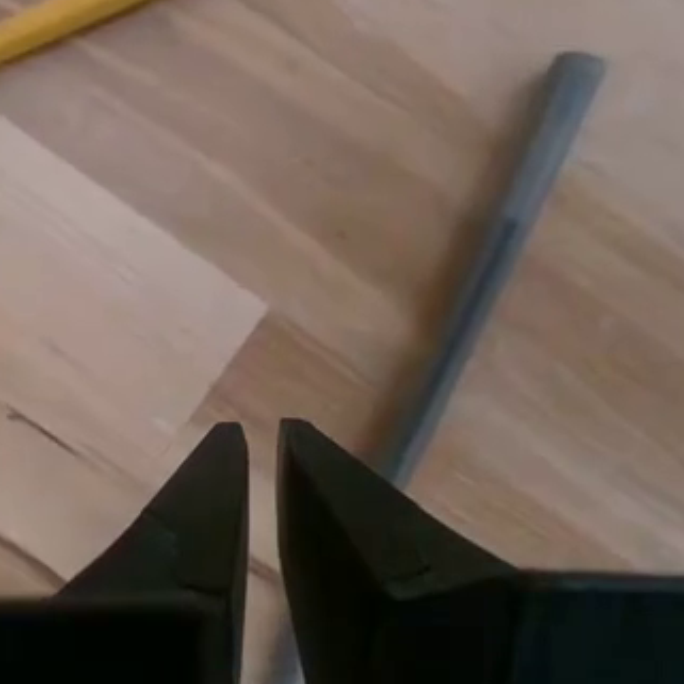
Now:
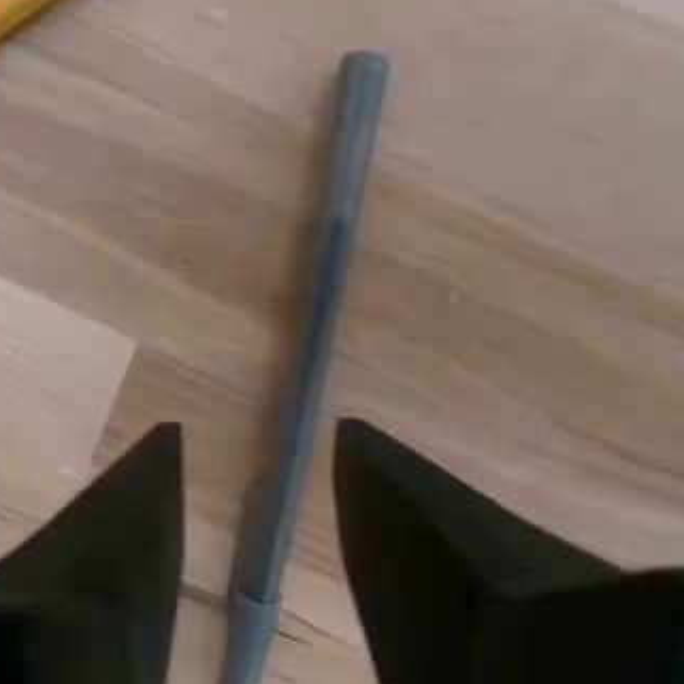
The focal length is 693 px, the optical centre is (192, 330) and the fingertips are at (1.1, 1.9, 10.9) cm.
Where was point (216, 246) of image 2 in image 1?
[372, 224]
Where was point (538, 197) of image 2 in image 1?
out of view
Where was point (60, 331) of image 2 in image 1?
[190, 281]
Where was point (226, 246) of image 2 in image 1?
[383, 225]
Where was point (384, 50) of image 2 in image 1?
[601, 54]
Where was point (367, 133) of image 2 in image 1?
[565, 137]
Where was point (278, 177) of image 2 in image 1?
[453, 167]
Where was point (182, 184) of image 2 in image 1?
[353, 156]
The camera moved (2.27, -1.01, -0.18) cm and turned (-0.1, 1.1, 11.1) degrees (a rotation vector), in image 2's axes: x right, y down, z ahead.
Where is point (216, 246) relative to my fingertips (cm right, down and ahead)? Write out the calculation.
Match in image 1: (372, 224)
Lens distortion: small
With the camera's turn undone = (372, 224) rotated by (0.1, -1.1, -11.1) degrees = (334, 192)
Shift in x = 334 - 216 = 118 px
Pixels from centre = 334 - 192 = 142 px
Depth = (focal length * move right - pixels from centre * move ahead) / shift = (693 * 2.27 - 142 * (-0.18)) / 118 = (1573.11 - (-25.56)) / 118 = 1598.67 / 118 = 13.5 cm
Right of the camera = (x - centre x) * depth / focal length = (216 - 192) * 13.5 / 693 = 0.5 cm
Down from the camera = (y - centre y) * depth / focal length = (246 - 330) * 13.5 / 693 = -1.6 cm
Offset = (right, down, depth) - fingertips = (0.5, -1.6, 13.5) - (1.1, 1.9, 10.9) = (-0.6, -3.5, 2.6) cm
If I closed now, would that point be between the fingertips? no
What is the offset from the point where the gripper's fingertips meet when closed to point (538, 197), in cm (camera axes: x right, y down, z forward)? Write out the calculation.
Match in image 1: out of view, so can't triangulate
Depth by eye: about 11.9 cm
Right of the camera = (x - centre x) * depth / focal length = (538 - 192) * 11.9 / 693 = 5.9 cm
Down from the camera = (y - centre y) * depth / focal length = (197 - 330) * 11.9 / 693 = -2.3 cm
Offset = (right, down, depth) - fingertips = (5.9, -2.3, 11.9) - (1.1, 1.9, 10.9) = (4.8, -4.2, 1.0) cm
If I closed now, would that point be between the fingertips? no
